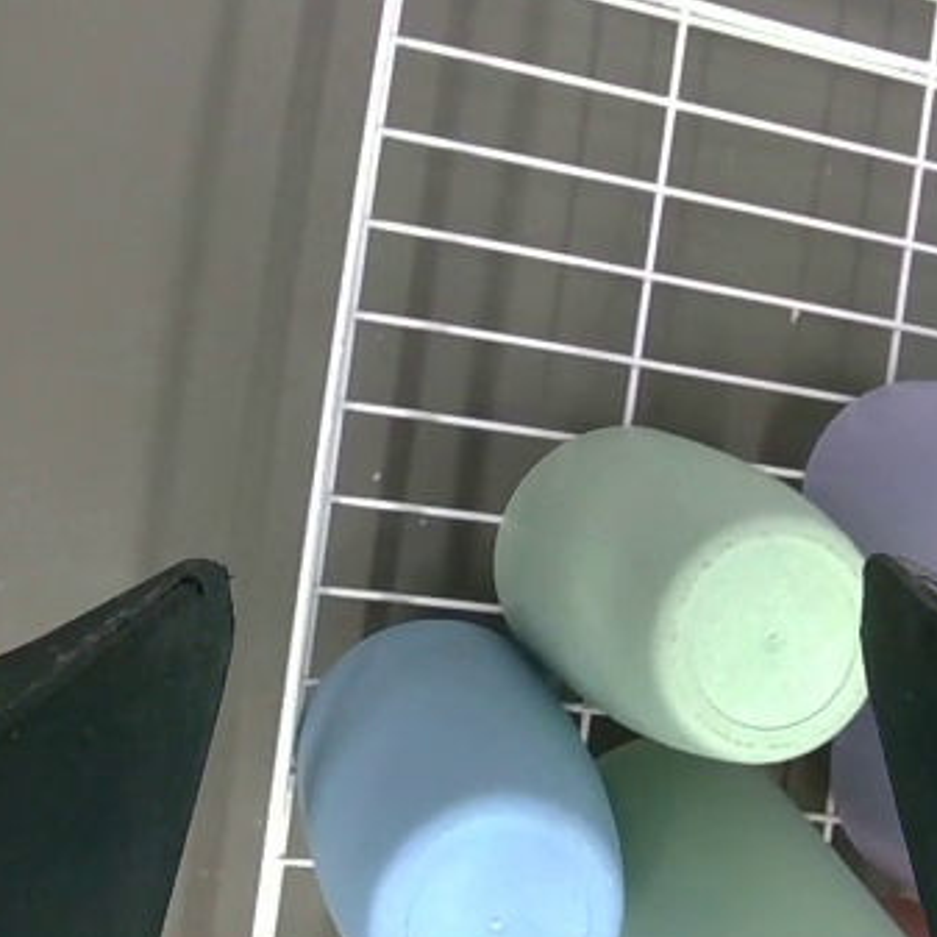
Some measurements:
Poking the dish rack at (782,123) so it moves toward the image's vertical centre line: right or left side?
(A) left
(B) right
(B) right
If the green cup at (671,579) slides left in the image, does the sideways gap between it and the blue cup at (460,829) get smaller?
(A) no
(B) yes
(B) yes
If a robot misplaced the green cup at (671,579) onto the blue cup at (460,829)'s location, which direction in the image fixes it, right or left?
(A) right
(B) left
(A) right
